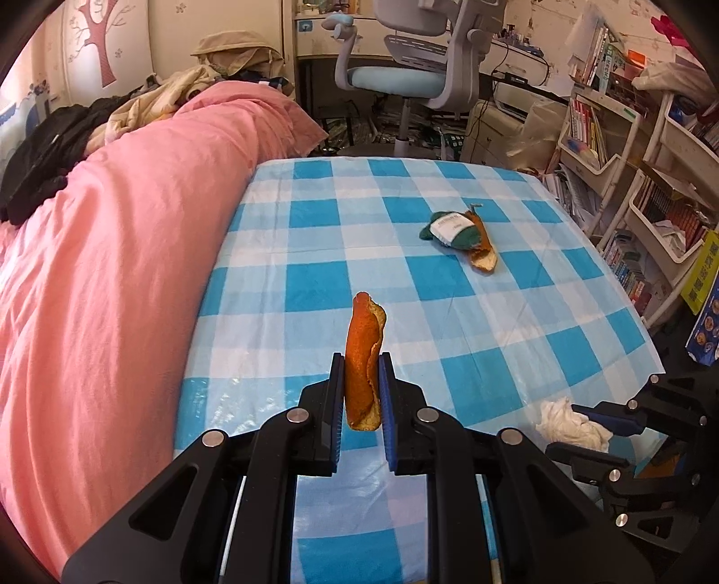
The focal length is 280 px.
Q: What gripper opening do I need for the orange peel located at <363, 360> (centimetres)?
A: Around 1.4 cm.
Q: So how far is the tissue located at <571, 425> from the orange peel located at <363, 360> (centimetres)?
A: Around 12.7 cm.
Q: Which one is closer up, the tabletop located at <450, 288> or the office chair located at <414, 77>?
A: The tabletop.
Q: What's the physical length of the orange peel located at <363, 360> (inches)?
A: Around 2.5 in.
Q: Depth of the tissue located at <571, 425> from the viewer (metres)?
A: Around 0.108 m.
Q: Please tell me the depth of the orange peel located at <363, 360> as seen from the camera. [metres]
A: Around 0.117 m.
